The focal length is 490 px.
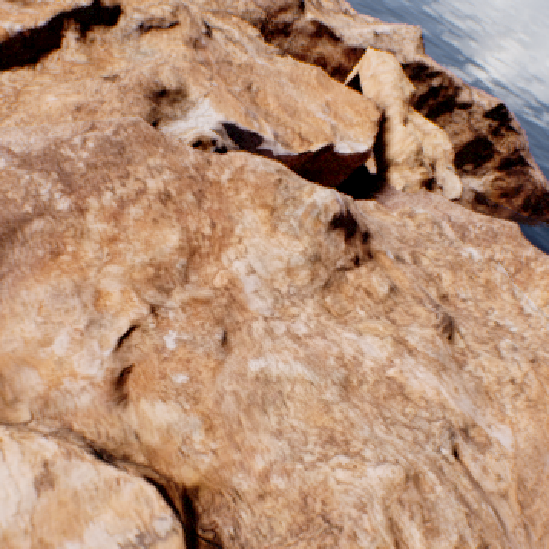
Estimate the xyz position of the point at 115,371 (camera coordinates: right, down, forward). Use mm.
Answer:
(-5753, 3577, 17329)

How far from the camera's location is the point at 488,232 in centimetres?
4387

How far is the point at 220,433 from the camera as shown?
56.2ft

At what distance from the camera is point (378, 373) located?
22.0 metres

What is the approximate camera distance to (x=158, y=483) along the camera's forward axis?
560 inches

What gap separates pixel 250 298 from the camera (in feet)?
75.5

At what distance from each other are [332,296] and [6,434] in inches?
655

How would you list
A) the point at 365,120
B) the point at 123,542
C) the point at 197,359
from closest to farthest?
the point at 123,542, the point at 197,359, the point at 365,120

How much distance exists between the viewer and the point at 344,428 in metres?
18.5

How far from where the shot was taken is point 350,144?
137ft

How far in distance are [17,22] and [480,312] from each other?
33.0m

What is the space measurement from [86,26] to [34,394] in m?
28.1

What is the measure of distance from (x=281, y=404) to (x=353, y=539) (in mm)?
5988

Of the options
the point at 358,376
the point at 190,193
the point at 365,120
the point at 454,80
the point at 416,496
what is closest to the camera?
the point at 416,496

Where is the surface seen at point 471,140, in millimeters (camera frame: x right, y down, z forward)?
(25001, -16676, 65258)

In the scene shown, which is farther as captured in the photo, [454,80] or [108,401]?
[454,80]

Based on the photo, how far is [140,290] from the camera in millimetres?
20082

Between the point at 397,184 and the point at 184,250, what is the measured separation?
102 ft

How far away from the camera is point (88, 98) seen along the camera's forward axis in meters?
28.3

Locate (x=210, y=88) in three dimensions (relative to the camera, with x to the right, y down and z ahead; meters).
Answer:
(-4.08, -11.62, 32.41)

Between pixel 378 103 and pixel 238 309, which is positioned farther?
pixel 378 103

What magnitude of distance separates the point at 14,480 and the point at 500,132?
68.8 meters

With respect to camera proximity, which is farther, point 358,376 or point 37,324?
point 358,376
